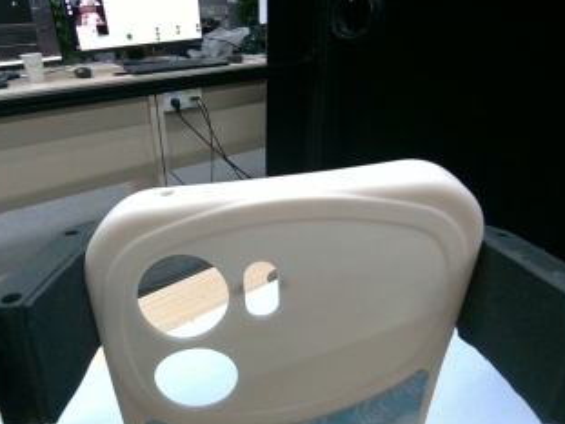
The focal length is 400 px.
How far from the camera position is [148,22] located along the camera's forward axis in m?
1.734

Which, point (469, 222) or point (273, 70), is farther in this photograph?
point (273, 70)

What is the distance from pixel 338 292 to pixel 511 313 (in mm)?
34

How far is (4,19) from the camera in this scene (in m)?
1.433

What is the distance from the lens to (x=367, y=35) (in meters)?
1.205

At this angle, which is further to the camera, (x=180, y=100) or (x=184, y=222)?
(x=180, y=100)

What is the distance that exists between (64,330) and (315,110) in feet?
4.736

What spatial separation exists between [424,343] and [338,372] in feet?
0.068

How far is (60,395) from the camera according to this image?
0.068 meters

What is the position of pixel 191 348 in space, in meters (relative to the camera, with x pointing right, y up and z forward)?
(-0.020, -0.030, 0.084)

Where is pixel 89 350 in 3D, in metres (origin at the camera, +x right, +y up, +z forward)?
(-0.040, -0.029, 0.079)

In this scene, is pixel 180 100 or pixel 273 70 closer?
pixel 273 70

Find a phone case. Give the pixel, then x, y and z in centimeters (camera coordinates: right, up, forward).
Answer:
[289,293], at (0.1, -1.7, 8.3)

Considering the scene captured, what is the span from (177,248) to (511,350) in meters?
0.070

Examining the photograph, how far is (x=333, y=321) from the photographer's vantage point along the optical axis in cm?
8.7

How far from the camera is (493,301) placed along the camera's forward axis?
0.285 feet

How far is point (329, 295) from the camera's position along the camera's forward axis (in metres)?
0.085

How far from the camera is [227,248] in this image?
3.02 inches
